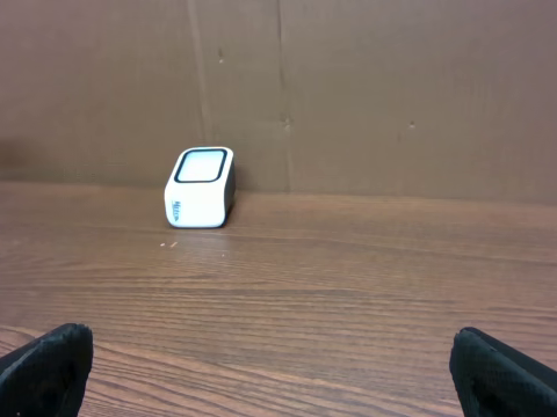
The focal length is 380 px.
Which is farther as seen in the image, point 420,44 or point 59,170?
point 59,170

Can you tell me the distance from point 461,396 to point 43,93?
853 millimetres

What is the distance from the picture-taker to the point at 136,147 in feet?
2.355

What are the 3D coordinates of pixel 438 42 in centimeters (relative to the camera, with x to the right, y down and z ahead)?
(21.8, -22.7, 51.3)

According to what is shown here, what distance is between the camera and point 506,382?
74 mm

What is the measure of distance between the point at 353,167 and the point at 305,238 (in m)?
0.175

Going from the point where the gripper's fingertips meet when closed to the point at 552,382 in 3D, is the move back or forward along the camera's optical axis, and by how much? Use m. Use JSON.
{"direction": "back", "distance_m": 0.030}

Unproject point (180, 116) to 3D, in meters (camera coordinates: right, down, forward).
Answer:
(-0.174, -0.163, 0.663)

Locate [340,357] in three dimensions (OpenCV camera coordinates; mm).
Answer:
(53, 128, 324)

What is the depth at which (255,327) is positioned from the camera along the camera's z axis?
0.364m

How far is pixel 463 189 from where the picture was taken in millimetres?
590

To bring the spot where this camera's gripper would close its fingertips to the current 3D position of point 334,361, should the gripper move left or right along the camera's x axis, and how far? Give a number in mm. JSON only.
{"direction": "right", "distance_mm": 49}

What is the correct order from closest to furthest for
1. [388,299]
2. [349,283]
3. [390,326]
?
[390,326]
[388,299]
[349,283]

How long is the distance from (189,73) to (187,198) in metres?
0.229

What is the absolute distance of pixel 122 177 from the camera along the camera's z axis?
0.759m

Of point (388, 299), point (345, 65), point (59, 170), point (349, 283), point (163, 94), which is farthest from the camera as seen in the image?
point (59, 170)

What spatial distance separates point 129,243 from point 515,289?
18.84 inches

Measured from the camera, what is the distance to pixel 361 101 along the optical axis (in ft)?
1.879

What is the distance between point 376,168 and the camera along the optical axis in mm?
612

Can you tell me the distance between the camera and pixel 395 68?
0.541 m

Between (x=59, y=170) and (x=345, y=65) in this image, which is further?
(x=59, y=170)

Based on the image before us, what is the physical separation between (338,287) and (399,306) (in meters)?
0.066

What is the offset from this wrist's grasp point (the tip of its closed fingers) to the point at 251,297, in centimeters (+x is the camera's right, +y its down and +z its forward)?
(-2.8, 6.1, 31.2)

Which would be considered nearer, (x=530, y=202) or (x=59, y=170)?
(x=530, y=202)

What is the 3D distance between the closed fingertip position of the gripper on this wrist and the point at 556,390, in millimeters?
58

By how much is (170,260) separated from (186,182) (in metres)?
0.125

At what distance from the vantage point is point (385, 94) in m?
0.559
